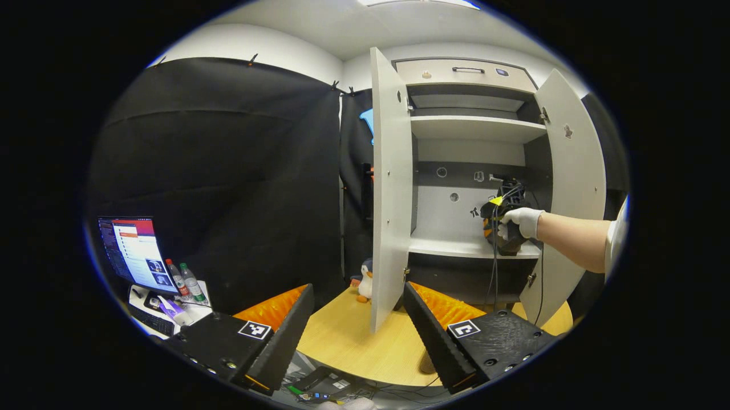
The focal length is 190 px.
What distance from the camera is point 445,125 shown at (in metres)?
0.497

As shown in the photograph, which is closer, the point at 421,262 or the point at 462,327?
the point at 462,327

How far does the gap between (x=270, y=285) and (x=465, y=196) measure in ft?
3.453

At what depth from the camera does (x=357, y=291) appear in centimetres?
71.0

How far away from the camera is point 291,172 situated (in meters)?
0.849

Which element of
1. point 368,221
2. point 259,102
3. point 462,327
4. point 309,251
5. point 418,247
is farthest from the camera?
point 368,221

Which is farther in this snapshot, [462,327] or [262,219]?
[262,219]

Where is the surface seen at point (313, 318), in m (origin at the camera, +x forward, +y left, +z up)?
(0.514, 0.176, -0.441)

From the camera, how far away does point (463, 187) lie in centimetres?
68.5

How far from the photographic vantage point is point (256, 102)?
1.950ft

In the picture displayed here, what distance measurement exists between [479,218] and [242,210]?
3.348 feet

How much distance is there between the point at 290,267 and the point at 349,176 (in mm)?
715

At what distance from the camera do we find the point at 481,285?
0.503 metres

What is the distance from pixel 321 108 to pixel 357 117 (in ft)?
0.878

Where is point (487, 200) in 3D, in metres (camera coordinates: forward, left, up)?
(0.649, -0.530, 0.038)

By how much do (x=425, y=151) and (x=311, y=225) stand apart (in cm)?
73.7

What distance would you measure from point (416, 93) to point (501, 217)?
0.539 meters

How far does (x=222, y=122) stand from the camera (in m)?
0.494

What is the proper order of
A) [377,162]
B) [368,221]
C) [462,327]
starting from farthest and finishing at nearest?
[368,221], [377,162], [462,327]

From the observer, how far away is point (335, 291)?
1214 mm

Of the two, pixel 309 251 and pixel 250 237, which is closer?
pixel 250 237

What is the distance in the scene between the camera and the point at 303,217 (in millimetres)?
945

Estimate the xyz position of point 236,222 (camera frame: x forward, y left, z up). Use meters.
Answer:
(0.634, 0.537, -0.067)
